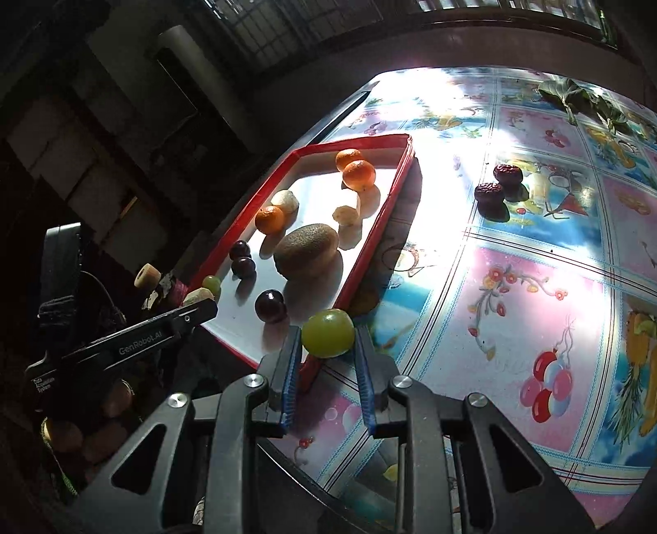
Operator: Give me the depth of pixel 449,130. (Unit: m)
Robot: approx. 0.277 m
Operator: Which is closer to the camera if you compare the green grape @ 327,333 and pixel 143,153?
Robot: the green grape @ 327,333
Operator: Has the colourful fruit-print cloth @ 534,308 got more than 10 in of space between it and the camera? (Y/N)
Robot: N
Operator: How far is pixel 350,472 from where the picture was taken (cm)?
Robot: approx. 12.2 cm
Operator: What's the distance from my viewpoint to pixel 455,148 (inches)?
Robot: approx. 10.0 in
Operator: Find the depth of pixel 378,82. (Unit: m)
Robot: approx. 0.509 m
